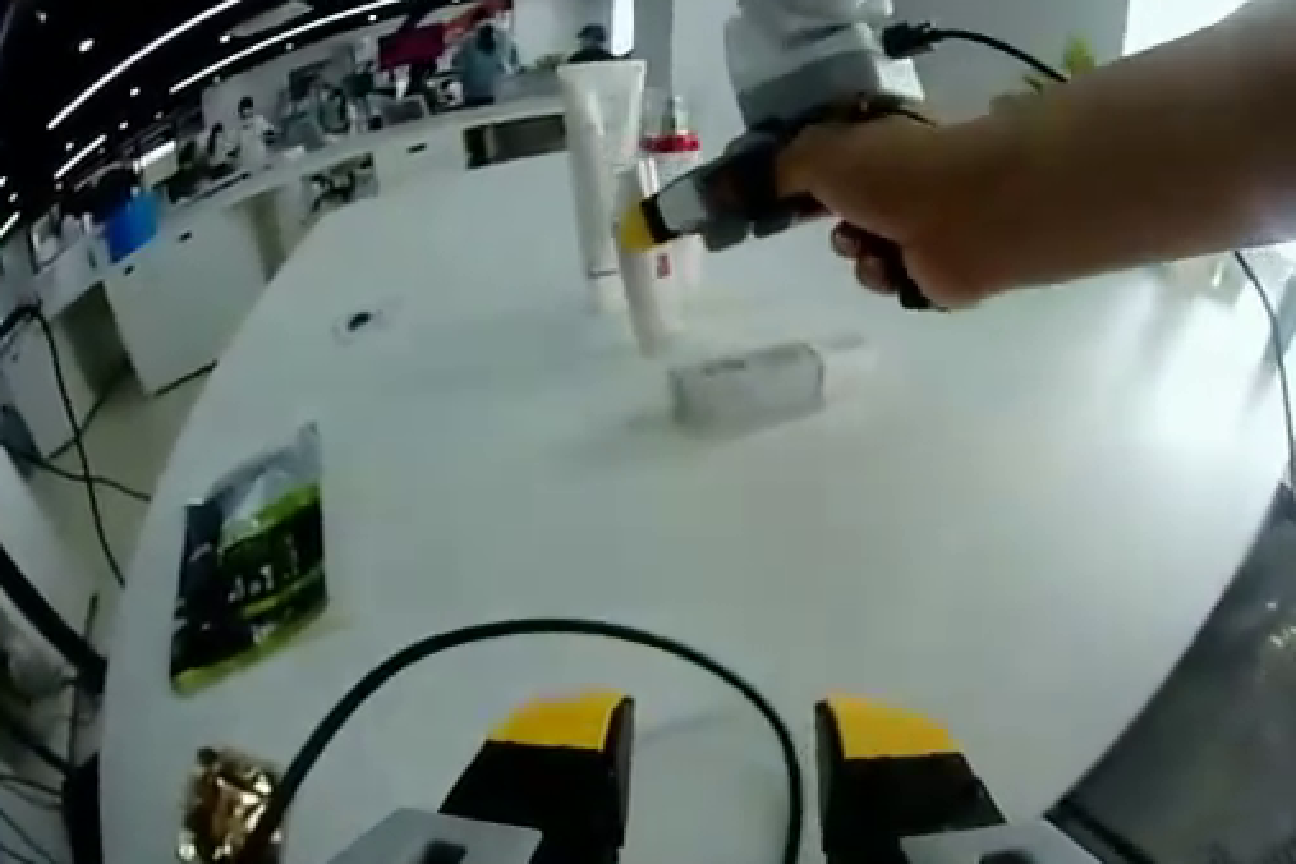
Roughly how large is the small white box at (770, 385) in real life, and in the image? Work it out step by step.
Real size ≈ 8.5 cm
Edges: (674, 405), (825, 375)
Size in pixels = √((825 - 674)² + (405 - 375)²) = 154 px
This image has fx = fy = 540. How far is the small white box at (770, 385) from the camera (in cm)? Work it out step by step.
Distance from the camera = focal length × real size / size in pixels = 540 × 8.5 / 154 = 29.8 cm
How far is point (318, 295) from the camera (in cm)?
44.2
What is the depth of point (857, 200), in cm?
18.7
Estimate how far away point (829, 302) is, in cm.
41.4
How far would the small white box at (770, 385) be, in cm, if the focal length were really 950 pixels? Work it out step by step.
Distance from the camera = focal length × real size / size in pixels = 950 × 8.5 / 154 = 52.4 cm
